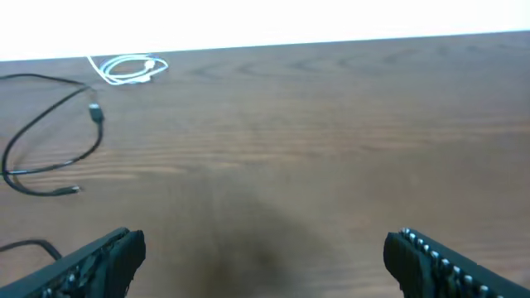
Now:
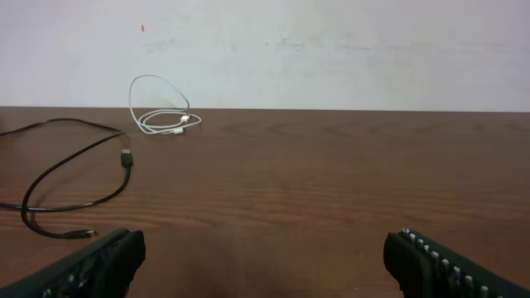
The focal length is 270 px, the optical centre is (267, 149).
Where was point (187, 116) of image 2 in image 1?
[152, 61]
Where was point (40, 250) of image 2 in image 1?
[32, 208]
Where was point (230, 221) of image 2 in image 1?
[205, 165]
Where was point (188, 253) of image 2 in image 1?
[169, 197]
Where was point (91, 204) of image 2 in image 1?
[70, 162]
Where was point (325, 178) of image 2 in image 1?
[292, 116]
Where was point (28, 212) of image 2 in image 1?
[10, 175]
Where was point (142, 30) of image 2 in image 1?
out of view
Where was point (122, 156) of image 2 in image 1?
[91, 111]
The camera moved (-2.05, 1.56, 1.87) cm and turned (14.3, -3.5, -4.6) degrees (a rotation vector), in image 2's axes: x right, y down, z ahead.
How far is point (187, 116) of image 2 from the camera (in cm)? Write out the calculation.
Match in image 1: (152, 61)
Lens distortion: small
With the camera's turn undone = (152, 61) rotated by (-14.3, 3.5, 4.6) degrees = (180, 125)
Disparity in y = 125 - 116 = 9 px, too small to triangulate
Estimated depth ≈ 56.5 cm
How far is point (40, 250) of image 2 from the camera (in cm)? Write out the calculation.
Match in image 1: (32, 208)
Lens distortion: small
With the camera's turn undone = (32, 208) rotated by (-14.3, 3.5, 4.6) degrees = (36, 259)
Disparity in y = 259 - 250 = 9 px, too small to triangulate
Estimated depth ≈ 27.9 cm
